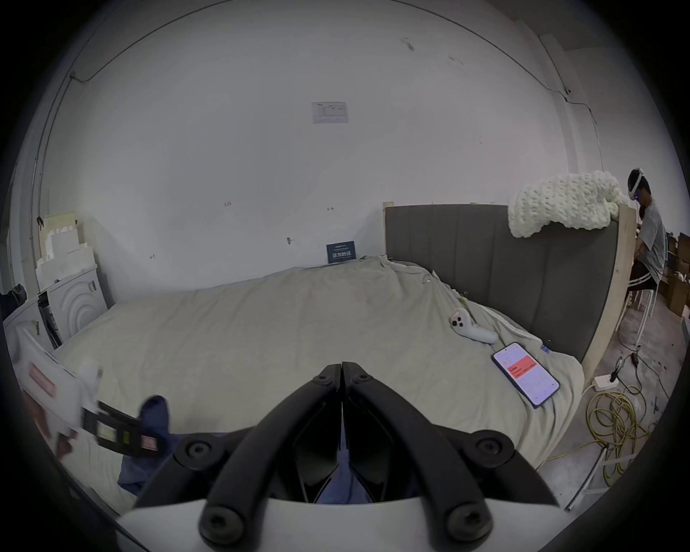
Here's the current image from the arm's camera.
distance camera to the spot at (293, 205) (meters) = 1.127
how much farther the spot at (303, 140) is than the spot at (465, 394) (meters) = 0.738
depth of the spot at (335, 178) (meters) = 1.137
